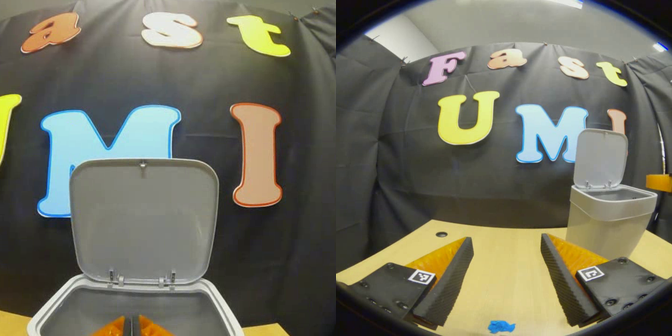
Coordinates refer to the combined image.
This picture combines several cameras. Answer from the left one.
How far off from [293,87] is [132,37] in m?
0.506

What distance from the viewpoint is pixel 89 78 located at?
0.584 metres

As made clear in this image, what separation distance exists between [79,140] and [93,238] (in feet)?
1.014

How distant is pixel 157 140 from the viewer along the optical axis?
547 millimetres

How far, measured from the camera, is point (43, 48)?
1.987ft

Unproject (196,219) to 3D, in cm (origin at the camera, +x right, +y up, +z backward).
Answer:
(4.0, -7.8, -32.1)

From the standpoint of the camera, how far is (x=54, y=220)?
512 mm

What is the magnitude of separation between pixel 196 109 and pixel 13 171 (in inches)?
19.35

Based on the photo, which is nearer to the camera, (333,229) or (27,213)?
(27,213)

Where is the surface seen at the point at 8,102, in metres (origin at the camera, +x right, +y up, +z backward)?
(-0.428, 0.237, -0.547)

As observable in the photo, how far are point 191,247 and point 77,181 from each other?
7.54 inches

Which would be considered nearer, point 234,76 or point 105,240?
point 105,240

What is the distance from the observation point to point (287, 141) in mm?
621

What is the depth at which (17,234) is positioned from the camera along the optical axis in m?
0.499

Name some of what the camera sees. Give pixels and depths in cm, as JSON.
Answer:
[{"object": "lid", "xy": [143, 220], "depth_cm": 31.7}]

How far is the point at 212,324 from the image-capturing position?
233 mm

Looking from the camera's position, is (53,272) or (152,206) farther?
(53,272)

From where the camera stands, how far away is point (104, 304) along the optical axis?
294 millimetres
